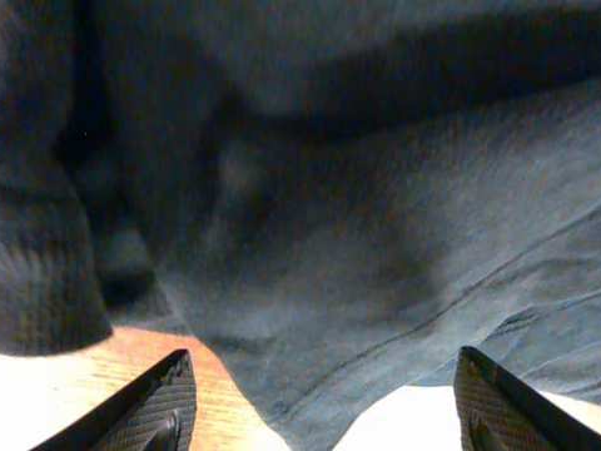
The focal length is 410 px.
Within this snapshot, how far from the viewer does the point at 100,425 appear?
6.3 cm

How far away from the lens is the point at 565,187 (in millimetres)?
89

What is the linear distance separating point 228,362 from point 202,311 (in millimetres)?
22

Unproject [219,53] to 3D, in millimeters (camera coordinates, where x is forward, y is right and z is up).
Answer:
(82, -16, 34)

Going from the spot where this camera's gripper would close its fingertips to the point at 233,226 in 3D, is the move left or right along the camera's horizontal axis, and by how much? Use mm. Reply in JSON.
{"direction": "left", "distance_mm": 21}

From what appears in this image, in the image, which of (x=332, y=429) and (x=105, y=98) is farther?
(x=332, y=429)

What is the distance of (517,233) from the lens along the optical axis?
0.096 metres

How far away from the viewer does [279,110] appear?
3.40 inches

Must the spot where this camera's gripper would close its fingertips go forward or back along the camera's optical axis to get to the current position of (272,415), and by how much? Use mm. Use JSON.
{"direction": "forward", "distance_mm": 33}

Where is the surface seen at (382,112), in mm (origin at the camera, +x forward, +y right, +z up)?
(85, 17, 24)

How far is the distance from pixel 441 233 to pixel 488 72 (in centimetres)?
3.6

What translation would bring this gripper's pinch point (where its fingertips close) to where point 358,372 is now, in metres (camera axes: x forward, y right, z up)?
(0.026, 0.012, -0.010)

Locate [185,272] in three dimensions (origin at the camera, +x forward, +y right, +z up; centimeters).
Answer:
(10.1, -2.8, -1.1)

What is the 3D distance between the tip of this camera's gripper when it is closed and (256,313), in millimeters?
23

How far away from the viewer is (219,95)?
0.085 metres

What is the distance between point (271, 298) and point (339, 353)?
0.097 feet

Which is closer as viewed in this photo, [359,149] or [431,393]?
[359,149]

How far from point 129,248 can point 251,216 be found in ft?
0.102

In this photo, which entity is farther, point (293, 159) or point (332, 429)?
point (332, 429)

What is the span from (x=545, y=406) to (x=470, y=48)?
2.68 inches

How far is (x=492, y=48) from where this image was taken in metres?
0.080

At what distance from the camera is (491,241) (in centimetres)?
9.6

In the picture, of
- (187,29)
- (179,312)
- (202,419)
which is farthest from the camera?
(202,419)

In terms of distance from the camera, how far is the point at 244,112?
87 mm

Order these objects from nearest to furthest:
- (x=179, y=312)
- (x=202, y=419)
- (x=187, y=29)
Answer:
(x=187, y=29), (x=179, y=312), (x=202, y=419)

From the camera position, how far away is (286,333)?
0.111m
